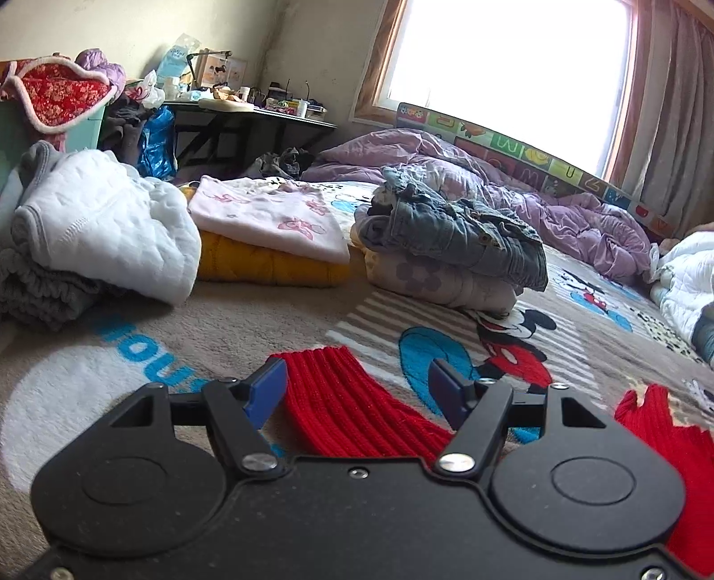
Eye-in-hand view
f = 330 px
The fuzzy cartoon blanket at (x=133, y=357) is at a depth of 18.8 cm.
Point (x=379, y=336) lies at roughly 30.9 cm from the camera.
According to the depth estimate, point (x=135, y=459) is 5.2 cm from the camera.
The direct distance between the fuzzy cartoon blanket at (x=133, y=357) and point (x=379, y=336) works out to 21.4 cm.
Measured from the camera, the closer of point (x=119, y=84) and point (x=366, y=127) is point (x=119, y=84).
